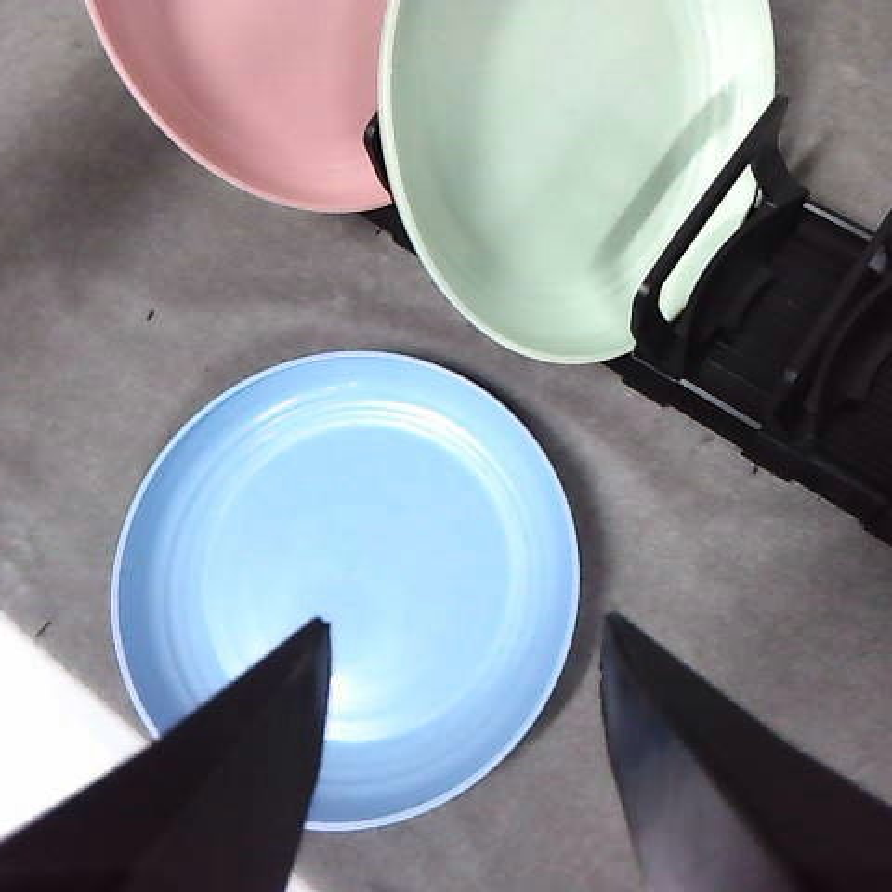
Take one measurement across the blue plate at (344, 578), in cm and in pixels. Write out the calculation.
Actual span ≈ 19.8 cm
Opposite edges: (154, 461), (549, 701)
Apparent span = √((549 - 154)² + (701 - 461)²) = 462 px
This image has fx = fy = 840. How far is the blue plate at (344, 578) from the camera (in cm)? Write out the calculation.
Depth = focal length · actual span / apparent span = 840 · 19.8 / 462 = 36.0 cm
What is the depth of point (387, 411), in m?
0.383
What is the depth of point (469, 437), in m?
0.374
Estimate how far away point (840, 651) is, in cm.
34.6
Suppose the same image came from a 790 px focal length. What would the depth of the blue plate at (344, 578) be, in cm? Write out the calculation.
Depth = focal length · actual span / apparent span = 790 · 19.8 / 462 = 33.9 cm
